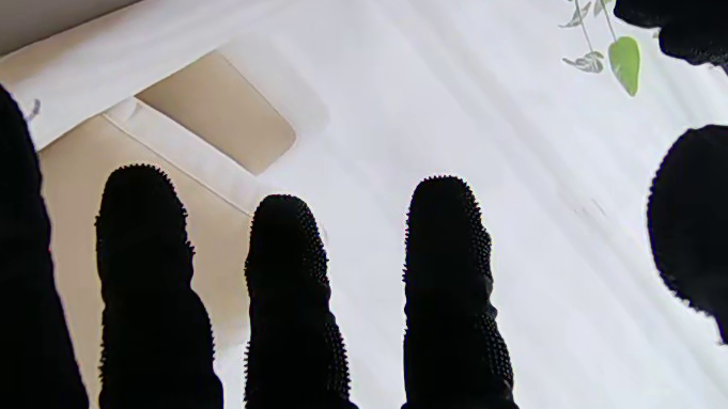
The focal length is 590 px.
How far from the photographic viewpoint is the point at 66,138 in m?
0.435

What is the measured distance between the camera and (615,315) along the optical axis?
68.4 centimetres

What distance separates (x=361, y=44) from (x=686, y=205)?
57.0 centimetres

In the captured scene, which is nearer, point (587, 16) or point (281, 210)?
point (281, 210)

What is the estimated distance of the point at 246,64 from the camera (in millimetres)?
534

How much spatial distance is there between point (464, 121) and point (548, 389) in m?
0.286

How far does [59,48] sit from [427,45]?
1.300 feet

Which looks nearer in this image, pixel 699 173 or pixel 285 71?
pixel 699 173

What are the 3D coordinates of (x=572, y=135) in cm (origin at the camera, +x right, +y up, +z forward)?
(25.0, 8.6, 76.2)

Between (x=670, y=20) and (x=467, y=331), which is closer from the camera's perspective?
(x=467, y=331)

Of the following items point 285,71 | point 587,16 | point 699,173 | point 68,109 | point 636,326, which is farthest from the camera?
point 587,16

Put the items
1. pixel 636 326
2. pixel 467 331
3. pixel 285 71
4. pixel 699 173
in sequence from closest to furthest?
pixel 699 173, pixel 467 331, pixel 285 71, pixel 636 326

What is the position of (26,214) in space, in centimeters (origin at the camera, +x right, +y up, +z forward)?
(-4.8, -0.1, 7.7)

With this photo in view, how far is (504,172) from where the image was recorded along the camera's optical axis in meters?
0.670

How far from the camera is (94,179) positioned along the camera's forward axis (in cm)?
43.8

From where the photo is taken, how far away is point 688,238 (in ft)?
0.246

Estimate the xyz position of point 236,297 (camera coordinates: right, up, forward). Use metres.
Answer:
(-0.103, -0.075, 0.464)

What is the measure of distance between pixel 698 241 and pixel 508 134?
642mm

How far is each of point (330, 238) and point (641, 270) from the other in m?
0.409

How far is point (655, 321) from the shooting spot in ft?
2.365

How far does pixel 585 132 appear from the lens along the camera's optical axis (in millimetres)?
777

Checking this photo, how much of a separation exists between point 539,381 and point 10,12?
0.554 meters

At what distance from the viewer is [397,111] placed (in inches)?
24.28
